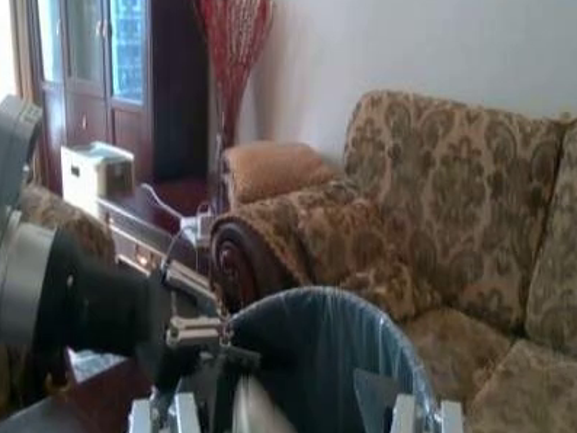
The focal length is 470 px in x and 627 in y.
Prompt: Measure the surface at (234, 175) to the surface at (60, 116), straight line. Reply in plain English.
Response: My estimate is 1.85 m.

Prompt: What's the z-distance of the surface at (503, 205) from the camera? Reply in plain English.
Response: I'd estimate 1.59 m.

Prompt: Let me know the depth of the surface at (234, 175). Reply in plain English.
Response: Somewhere near 2.09 m.

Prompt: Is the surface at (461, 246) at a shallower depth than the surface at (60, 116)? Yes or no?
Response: Yes.

